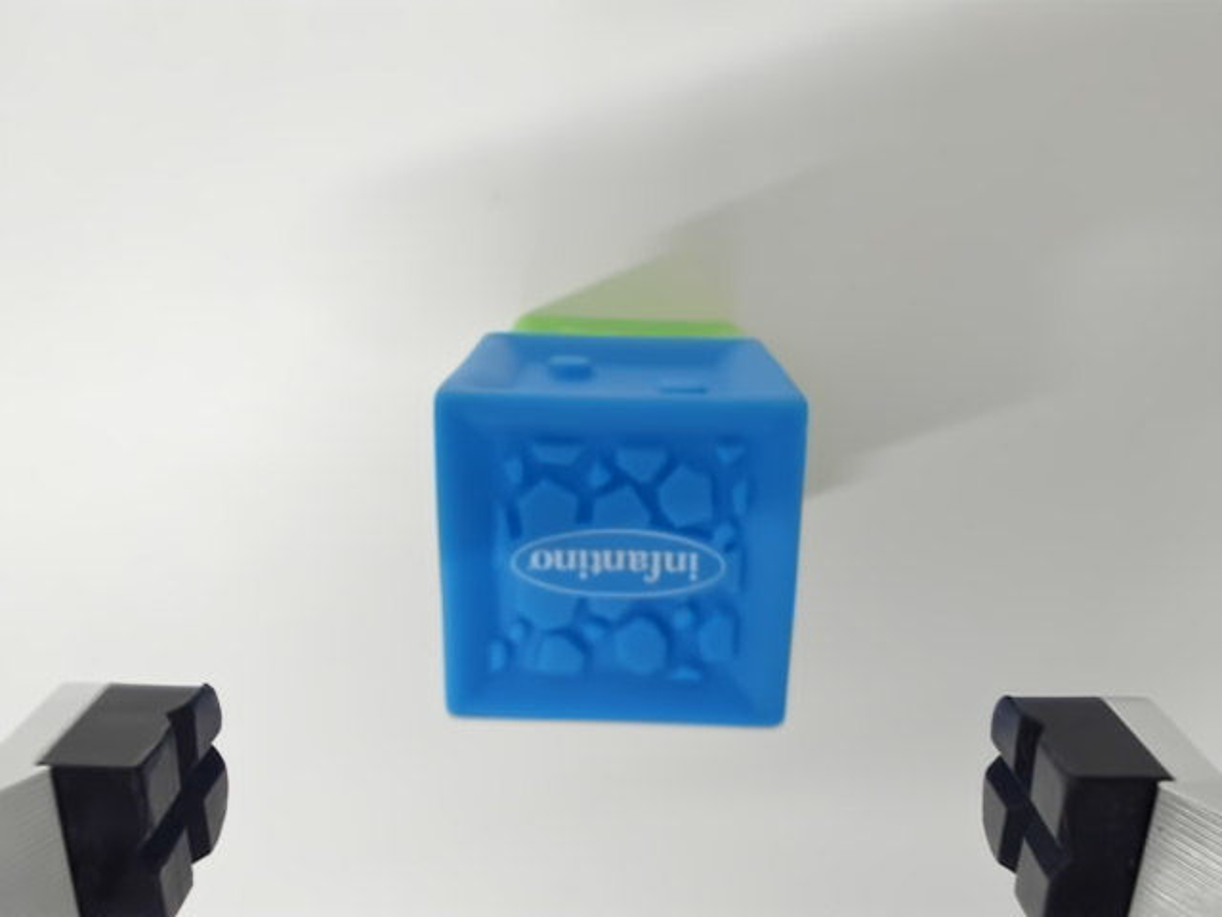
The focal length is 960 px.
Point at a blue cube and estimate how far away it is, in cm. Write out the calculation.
Location: (621, 472)
Opposite edges: (439, 521), (798, 533)
Size in the image = √((798 − 439)² + (533 − 521)²) = 359 px
Actual size ≈ 5.3 cm
Depth = focal length × actual size ÷ size in the image = 960 × 5.3 ÷ 359 = 14.2 cm
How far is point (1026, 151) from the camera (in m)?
0.227
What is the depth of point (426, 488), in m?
0.251
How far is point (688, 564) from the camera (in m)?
0.145
